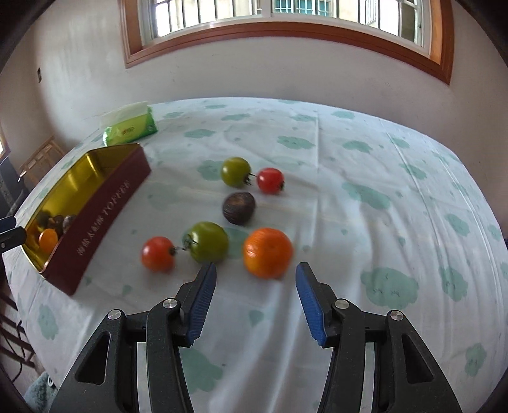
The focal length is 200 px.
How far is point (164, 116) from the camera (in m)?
0.466
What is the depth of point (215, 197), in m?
0.229
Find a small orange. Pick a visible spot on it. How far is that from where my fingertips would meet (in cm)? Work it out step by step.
Where the fingertips would meet: pixel (256, 268), depth ≈ 12.9 cm
Small orange: pixel (267, 248), depth ≈ 14.4 cm
Ahead = object depth - fingertip depth = 14.4 - 12.9 = 1.5 cm
Right of the fingertips ≈ 0.8 cm
Down from the fingertips ≈ -1.1 cm
Distance = √(ahead² + right² + down²) = √(1.5² + 0.8² + (-1.1)²) = 2.0 cm
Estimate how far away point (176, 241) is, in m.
0.188
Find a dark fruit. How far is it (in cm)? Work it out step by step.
Pixel: (238, 207)
Edge pixels: (238, 192), (238, 225)
Size in pixels = 225 - 192 = 33 px
True size ≈ 3.4 cm
Distance from the camera = focal length · true size / size in pixels = 200 · 3.4 / 33 = 20.6 cm
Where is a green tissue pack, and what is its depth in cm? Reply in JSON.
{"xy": [131, 122], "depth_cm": 34.1}
